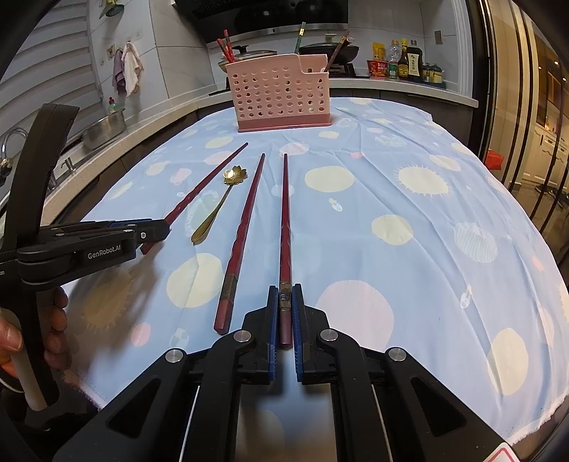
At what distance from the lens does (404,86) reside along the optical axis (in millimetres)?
644

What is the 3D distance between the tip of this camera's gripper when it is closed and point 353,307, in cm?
3.9

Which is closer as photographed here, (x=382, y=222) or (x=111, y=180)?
(x=382, y=222)

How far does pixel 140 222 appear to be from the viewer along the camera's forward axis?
0.157 m

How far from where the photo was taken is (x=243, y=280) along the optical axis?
0.140 meters

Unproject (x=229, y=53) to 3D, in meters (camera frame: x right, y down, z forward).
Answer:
(-0.113, -0.372, 0.312)

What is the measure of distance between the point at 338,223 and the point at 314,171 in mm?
92

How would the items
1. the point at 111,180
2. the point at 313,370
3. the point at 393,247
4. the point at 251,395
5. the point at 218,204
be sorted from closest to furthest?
the point at 313,370 → the point at 251,395 → the point at 393,247 → the point at 218,204 → the point at 111,180

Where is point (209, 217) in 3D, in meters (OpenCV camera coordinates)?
(-0.070, -0.020, 0.196)

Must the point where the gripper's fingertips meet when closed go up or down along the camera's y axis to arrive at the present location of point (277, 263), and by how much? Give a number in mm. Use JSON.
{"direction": "up", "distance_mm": 20}

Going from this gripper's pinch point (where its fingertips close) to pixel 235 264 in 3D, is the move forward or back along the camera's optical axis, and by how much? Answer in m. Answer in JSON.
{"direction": "forward", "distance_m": 0.019}

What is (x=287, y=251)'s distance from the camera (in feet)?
0.500

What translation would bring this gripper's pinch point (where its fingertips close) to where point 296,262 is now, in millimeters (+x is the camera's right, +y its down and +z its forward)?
(6, -21, 17)

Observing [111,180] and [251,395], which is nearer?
[251,395]

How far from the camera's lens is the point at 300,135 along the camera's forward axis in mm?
329

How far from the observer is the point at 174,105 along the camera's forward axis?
2.667ft

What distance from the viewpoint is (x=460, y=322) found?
0.308ft

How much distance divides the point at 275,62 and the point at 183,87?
3.027ft

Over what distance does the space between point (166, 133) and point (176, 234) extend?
68.6 cm

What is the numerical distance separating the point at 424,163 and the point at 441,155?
6.2 cm

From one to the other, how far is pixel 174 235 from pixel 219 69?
151.0 cm

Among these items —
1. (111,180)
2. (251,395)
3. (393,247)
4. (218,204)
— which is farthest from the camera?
(111,180)

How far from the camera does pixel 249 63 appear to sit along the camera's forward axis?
0.291 m

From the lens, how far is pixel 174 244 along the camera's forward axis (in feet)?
0.575

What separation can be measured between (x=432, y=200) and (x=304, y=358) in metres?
0.192

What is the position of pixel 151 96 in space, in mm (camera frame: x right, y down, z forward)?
(-655, -694, 757)

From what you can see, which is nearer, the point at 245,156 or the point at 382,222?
the point at 382,222
